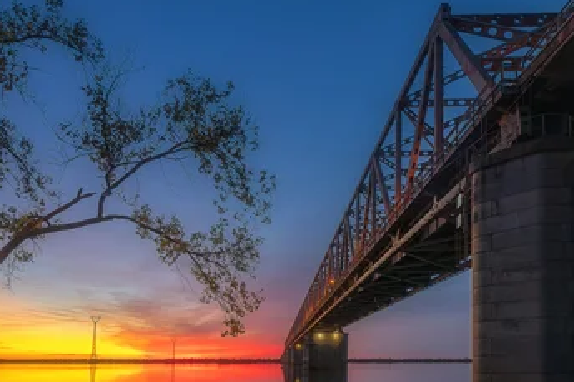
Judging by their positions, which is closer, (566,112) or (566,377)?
(566,377)

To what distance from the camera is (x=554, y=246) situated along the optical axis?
2532 centimetres

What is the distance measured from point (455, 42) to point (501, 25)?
4543mm

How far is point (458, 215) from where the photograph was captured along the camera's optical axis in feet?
112

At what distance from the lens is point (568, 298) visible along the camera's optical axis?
24.8m

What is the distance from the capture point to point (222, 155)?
560 inches

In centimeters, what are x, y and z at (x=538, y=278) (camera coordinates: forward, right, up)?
(2502, 930, -326)

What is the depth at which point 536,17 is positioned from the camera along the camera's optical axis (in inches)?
1786

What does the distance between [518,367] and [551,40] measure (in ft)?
40.9

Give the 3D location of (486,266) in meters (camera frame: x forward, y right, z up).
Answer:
(26.64, 7.87, -3.01)

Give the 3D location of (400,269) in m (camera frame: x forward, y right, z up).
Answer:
(58.91, 9.88, -6.96)

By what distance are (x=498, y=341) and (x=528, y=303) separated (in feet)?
6.07

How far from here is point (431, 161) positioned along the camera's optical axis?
42.6 m

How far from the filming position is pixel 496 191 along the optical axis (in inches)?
1076

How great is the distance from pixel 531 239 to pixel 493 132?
8534 millimetres

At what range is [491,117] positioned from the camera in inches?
1253

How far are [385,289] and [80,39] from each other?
65.9 metres

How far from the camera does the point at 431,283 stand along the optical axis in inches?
2704

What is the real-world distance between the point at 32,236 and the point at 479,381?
61.9 ft
